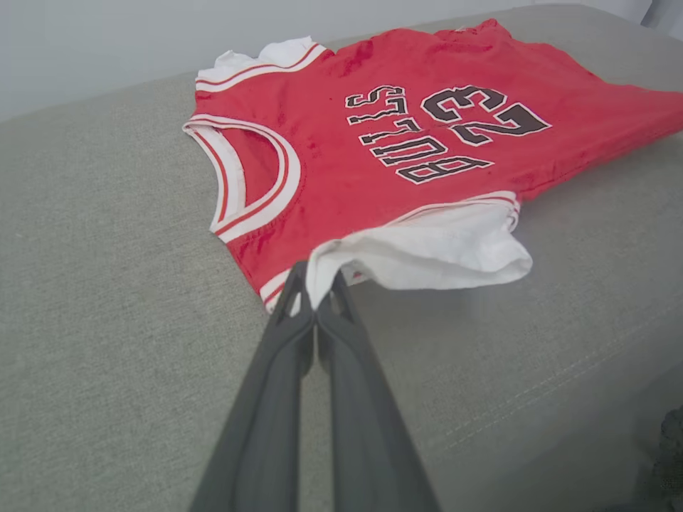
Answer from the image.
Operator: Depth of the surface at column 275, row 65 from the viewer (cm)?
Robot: 38.4 cm
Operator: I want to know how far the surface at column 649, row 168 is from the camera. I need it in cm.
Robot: 31.4 cm
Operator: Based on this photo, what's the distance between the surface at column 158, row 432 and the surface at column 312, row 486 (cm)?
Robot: 9.1 cm
